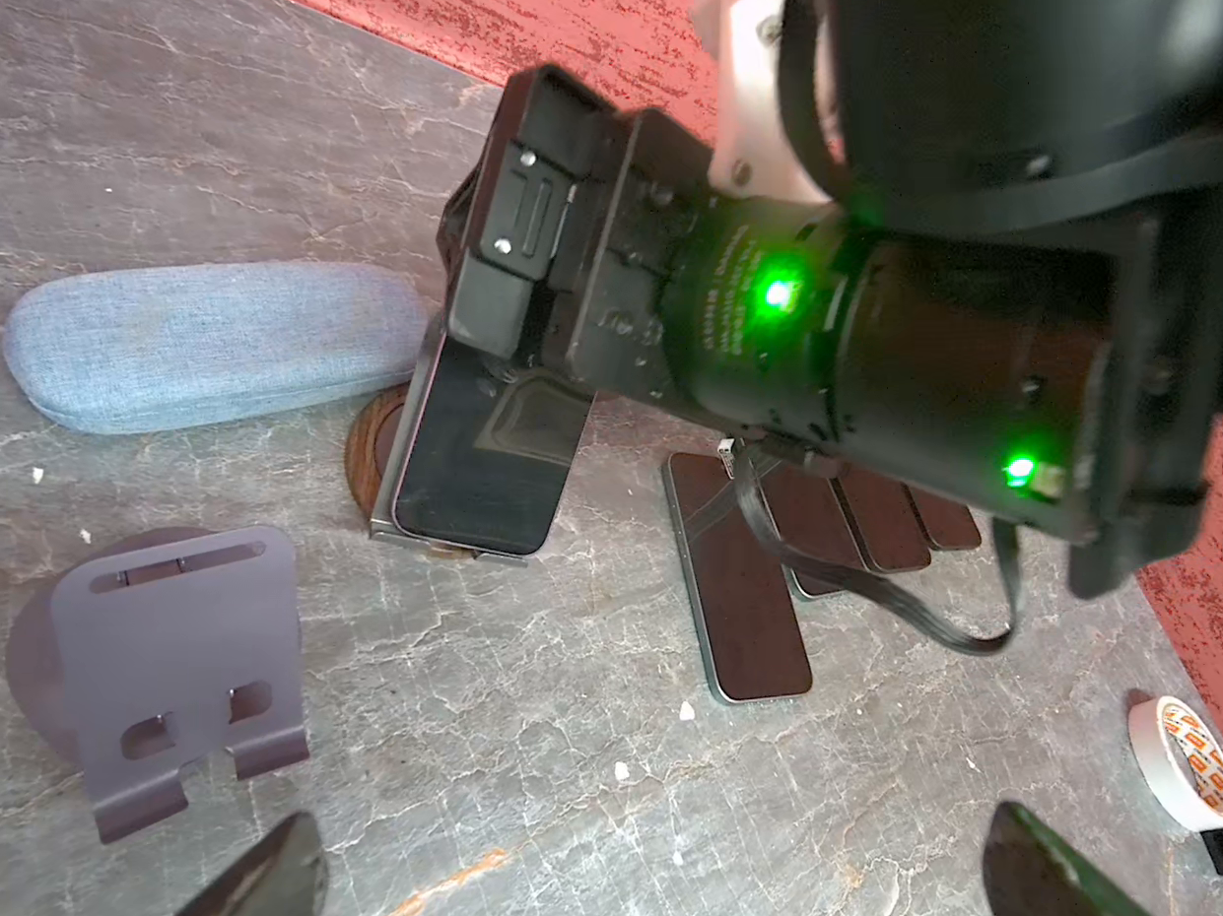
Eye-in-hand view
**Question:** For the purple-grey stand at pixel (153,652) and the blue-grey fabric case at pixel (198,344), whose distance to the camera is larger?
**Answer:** the blue-grey fabric case

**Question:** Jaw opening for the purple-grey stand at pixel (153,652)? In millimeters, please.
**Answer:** 93 millimeters

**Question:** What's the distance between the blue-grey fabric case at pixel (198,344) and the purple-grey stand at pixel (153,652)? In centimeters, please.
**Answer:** 13.5 centimeters

